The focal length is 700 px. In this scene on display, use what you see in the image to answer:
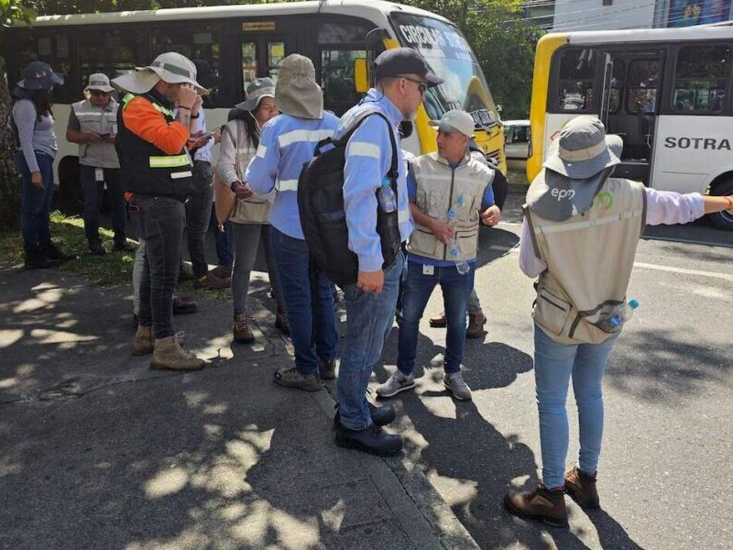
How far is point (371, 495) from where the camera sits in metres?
3.12

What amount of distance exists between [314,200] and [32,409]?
6.98ft

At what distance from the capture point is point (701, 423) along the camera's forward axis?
3.97m

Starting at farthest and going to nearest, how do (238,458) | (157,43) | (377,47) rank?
(157,43) > (377,47) > (238,458)

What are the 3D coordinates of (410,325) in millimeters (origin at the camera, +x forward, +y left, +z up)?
(4238, -266, -310)

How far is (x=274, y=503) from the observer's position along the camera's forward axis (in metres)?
3.06

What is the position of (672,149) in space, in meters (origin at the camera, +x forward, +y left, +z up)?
(10.17, -4.55, 1.86)

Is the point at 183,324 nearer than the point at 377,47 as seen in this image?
Yes

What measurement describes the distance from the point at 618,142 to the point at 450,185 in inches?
49.3

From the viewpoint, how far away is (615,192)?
273cm

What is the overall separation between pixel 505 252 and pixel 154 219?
16.1 feet

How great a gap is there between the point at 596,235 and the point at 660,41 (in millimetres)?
8879

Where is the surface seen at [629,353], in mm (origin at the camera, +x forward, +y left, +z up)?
(5059, -1946, -579)

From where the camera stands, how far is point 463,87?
30.0ft

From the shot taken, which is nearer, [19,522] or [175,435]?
[19,522]

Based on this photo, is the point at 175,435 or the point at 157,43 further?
the point at 157,43

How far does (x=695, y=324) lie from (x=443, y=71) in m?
4.74

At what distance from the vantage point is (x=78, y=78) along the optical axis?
436 inches

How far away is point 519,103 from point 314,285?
1924cm

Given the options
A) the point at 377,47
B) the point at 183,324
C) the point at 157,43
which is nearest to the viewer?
the point at 183,324

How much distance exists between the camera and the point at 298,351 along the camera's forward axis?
4171 mm

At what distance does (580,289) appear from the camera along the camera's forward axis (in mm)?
2806

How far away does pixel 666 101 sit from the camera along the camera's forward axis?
1023 cm
